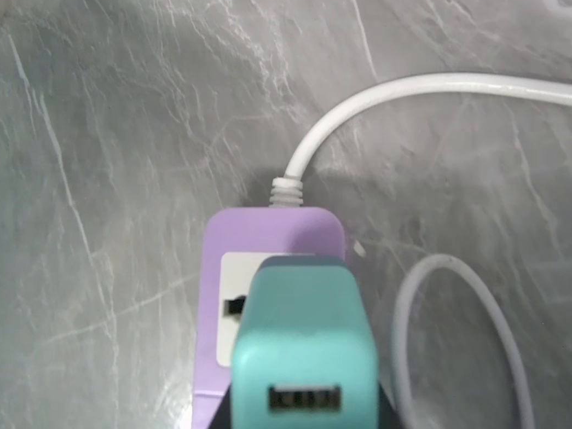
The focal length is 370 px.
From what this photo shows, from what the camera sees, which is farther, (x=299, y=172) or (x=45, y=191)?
(x=45, y=191)

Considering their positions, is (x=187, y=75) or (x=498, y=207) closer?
(x=498, y=207)

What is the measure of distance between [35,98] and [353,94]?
0.13 m

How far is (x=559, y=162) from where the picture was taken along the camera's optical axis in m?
0.12

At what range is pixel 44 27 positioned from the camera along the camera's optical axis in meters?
0.15

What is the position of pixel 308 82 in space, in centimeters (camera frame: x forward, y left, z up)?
(13.1, -0.9, 4.5)

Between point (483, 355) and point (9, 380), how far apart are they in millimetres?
166

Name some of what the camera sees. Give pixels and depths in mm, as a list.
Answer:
- teal plug adapter (301, 340): 66 mm

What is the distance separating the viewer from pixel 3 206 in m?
0.15

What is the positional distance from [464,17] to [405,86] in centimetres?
3.1

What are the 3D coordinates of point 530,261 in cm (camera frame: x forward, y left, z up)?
(11.4, -7.6, -1.3)

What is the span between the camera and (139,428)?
133 millimetres

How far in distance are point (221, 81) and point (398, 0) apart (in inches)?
2.76

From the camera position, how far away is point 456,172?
12.0cm

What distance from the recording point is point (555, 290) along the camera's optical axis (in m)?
0.11

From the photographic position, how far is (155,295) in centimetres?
13.6

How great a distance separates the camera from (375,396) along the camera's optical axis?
0.07 meters

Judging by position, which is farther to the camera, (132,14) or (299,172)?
(132,14)
